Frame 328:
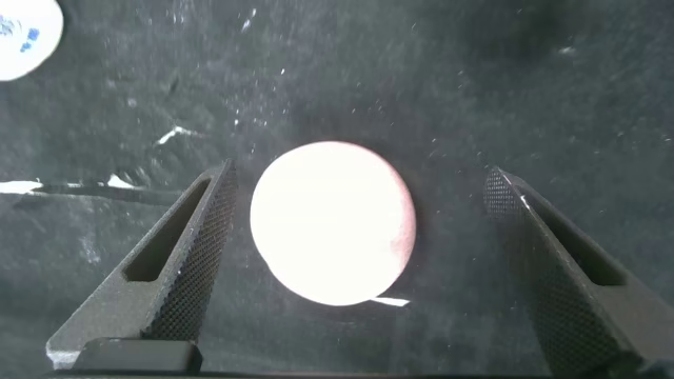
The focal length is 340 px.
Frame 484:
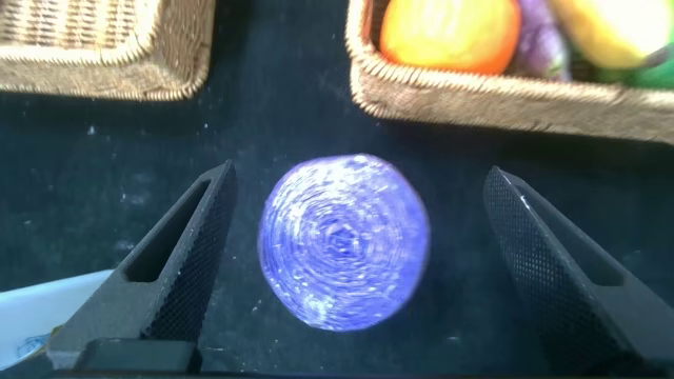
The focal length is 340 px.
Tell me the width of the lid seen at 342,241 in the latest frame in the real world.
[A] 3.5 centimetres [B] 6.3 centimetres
B
